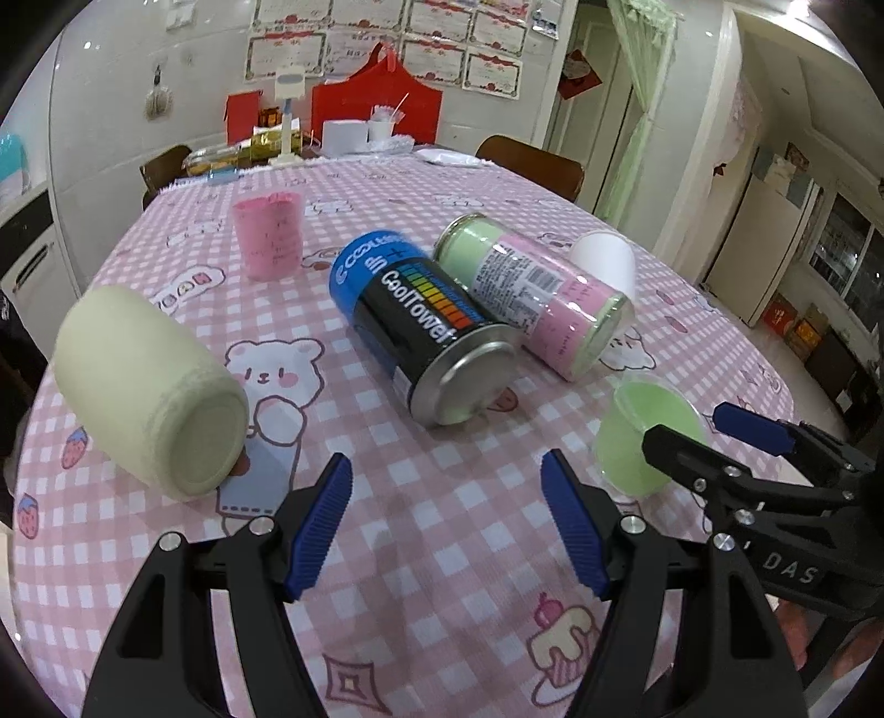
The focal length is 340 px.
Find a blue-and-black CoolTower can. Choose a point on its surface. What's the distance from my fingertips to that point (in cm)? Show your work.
Where the fingertips would meet: at (443, 458), depth ≈ 13.1 cm
Blue-and-black CoolTower can: at (446, 355), depth ≈ 13.7 cm
Ahead = object depth − fingertip depth = 13.7 − 13.1 = 0.6 cm
Right of the fingertips ≈ 0.1 cm
Down from the fingertips ≈ -4.0 cm
Straight-line distance = √(ahead² + right² + down²) = √(0.6² + 0.1² + (-4.0)²) = 4.0 cm
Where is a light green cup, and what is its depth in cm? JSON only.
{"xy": [642, 405], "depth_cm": 16.7}
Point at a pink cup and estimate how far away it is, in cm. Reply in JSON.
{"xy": [268, 222], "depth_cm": 21.9}
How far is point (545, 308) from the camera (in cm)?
19.4
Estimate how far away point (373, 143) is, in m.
0.683
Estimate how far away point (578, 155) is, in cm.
187.2
